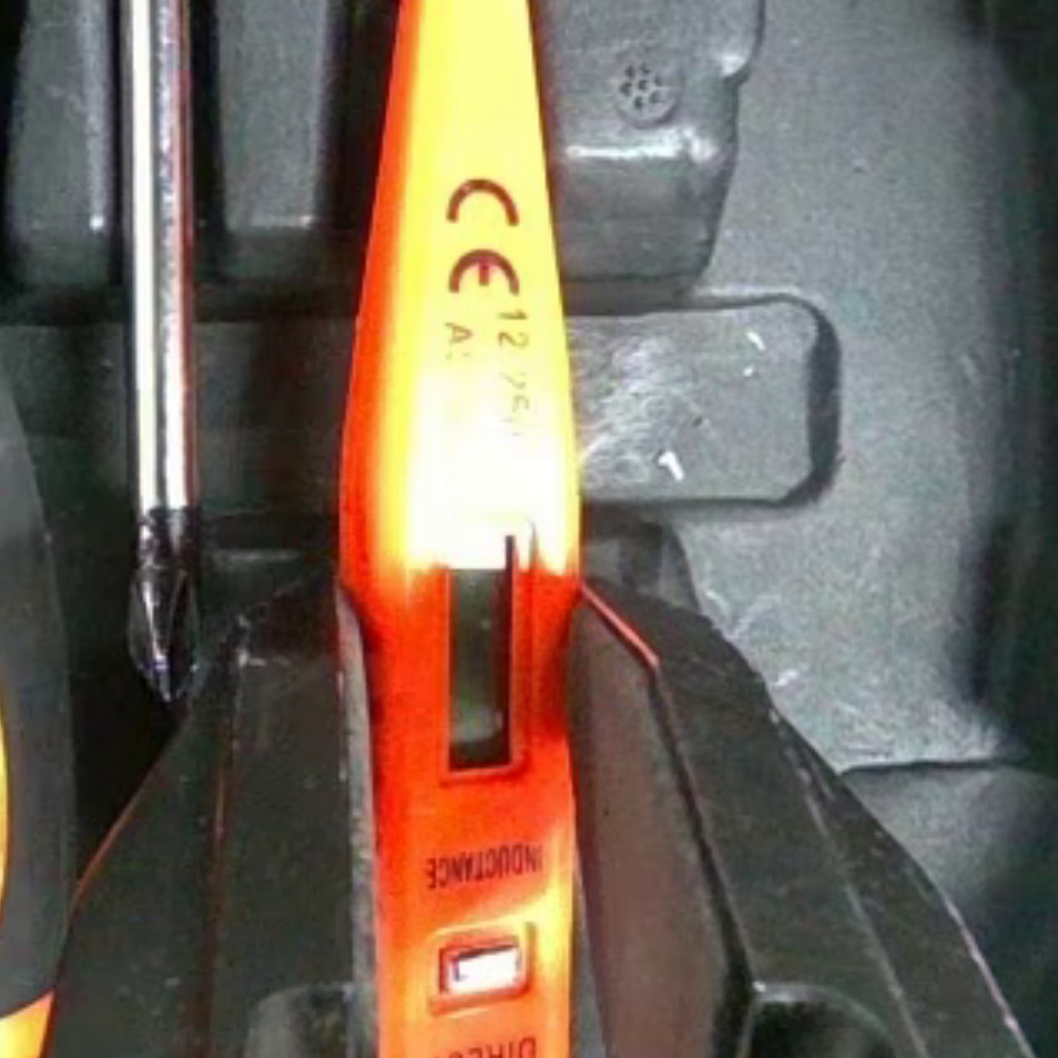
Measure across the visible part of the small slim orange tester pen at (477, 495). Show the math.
Physical size ≈ 1.7 cm
Opposite edges: (337, 495), (580, 495)
Apparent size = 580 − 337 = 243 px
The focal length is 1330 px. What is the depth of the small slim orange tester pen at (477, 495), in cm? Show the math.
Depth = focal length × physical size ÷ apparent size = 1330 × 1.7 ÷ 243 = 9.3 cm
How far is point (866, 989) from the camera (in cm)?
6.0
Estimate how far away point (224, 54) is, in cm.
9.8
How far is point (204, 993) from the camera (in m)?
0.06
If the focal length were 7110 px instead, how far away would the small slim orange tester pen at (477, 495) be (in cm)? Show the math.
Depth = focal length × physical size ÷ apparent size = 7110 × 1.7 ÷ 243 = 49.7 cm
